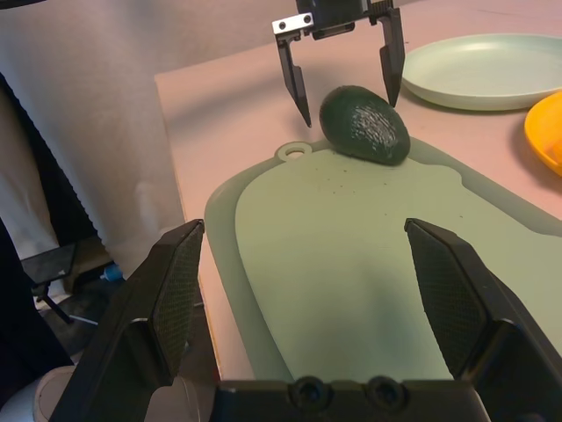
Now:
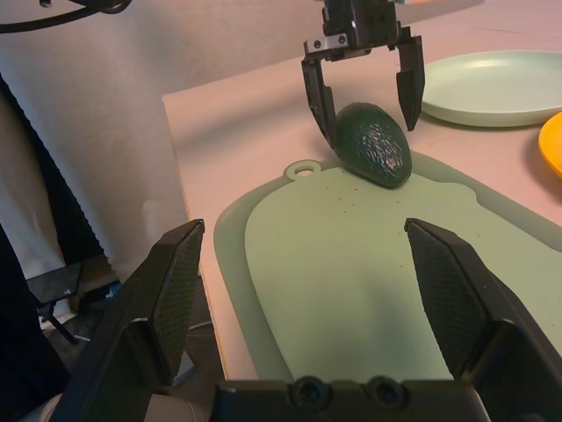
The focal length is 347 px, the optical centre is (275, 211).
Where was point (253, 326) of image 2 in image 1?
[241, 303]
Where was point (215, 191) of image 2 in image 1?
[207, 172]
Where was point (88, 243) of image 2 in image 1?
[81, 225]
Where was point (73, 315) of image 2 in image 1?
[68, 295]
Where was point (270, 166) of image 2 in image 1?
[262, 148]
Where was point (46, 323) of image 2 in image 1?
[42, 303]
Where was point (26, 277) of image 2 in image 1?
[20, 257]
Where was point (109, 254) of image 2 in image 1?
[102, 236]
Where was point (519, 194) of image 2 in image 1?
[503, 178]
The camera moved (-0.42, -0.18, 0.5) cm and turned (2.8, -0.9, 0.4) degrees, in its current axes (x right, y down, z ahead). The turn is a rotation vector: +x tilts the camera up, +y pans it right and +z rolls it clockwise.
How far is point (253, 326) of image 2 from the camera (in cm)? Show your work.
In image 1: (241, 303)
Lens distortion: small
Without the rotation = (241, 303) rotated by (-2.8, 0.9, -0.4) degrees = (247, 321)
Disparity in x = 247 - 253 = -6 px, too small to triangulate
Depth ~ 22.2 cm
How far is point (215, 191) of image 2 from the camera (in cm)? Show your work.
In image 1: (207, 172)
Lens distortion: small
Without the rotation = (207, 172) rotated by (-2.8, 0.9, -0.4) degrees = (213, 190)
Disparity in x = 213 - 215 = -2 px, too small to triangulate
Depth ~ 36.4 cm
